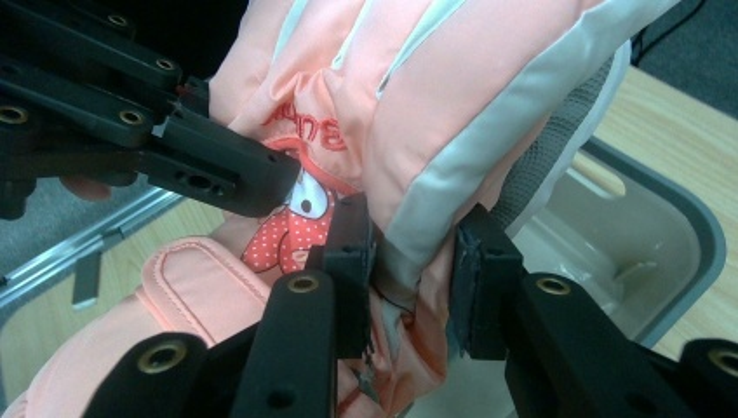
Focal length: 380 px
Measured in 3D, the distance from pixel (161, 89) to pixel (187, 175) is 1.4in.
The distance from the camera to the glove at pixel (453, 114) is 2.8in.
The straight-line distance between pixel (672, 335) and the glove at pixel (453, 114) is 10.6in.
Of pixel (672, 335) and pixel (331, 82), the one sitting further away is pixel (672, 335).
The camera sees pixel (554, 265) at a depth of 10.7in.
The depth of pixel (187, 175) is 4.0in.
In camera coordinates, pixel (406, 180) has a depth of 3.2in.
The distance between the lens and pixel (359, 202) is 3.6in.
